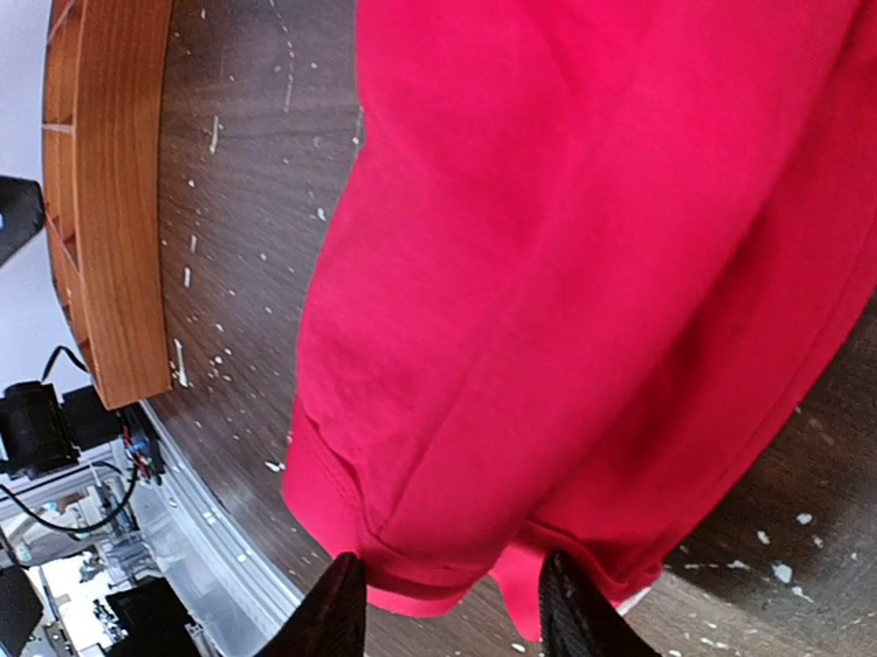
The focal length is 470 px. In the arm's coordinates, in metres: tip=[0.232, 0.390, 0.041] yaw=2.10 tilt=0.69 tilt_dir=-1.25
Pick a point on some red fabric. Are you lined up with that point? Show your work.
Red fabric: pixel (488, 383)
Spot straight below the gripper: (452, 575)
Offset right in the picture ~ 0.011 m
Offset up in the picture ~ 0.050 m
Picture right, in the arm's axes = (cos(yaw), sin(yaw)) = (cos(2.10), sin(2.10)) = (-0.505, 0.863)
Picture up, in the arm's axes = (-sin(yaw), cos(yaw)) = (-0.863, -0.505)
Move = offset right * picture right + offset up * picture up = 0.011 * (-0.505, 0.863) + 0.050 * (-0.863, -0.505) = (-0.049, -0.016) m
Goal = tip + move = (0.232, 0.390) + (-0.049, -0.016) = (0.183, 0.374) m
Length of the move = sqrt((-0.049)**2 + (-0.016)**2) = 0.052 m
Lined up (within 0.02 m)? 0.052 >= 0.02, so no
